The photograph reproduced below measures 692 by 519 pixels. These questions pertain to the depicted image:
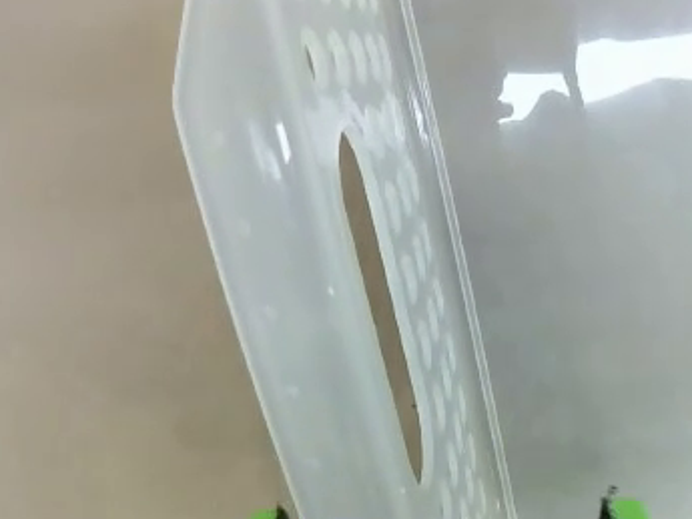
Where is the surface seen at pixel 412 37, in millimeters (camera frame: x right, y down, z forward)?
(13, -45, 143)

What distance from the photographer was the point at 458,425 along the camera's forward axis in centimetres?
14.0

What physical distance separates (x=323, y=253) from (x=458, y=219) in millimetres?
73

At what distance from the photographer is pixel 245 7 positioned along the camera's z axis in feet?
0.25

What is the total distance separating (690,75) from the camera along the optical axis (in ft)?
0.44

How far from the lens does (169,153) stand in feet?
0.52

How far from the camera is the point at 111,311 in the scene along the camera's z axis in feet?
0.56

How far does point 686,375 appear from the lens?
0.15 meters

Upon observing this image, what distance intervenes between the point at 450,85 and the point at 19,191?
10.5cm

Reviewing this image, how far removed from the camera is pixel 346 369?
0.09m

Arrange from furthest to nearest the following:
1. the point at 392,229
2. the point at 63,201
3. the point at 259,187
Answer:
the point at 63,201
the point at 392,229
the point at 259,187

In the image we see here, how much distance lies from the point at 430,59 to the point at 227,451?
106mm

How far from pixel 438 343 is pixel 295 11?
0.07 metres

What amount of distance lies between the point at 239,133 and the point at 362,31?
0.155 ft

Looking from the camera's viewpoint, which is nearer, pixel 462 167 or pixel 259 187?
pixel 259 187

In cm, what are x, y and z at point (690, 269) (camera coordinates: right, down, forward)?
(7.5, 0.1, 14.6)

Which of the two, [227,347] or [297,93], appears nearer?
[297,93]

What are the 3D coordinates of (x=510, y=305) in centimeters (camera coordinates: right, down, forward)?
(3.6, 1.0, 15.5)

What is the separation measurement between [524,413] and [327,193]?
9.8cm

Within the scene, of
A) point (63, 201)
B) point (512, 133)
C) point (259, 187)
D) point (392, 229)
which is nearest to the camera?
point (259, 187)

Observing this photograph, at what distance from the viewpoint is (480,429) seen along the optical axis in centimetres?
15.9

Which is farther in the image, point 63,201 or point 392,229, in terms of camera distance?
point 63,201

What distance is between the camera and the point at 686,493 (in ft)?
0.53
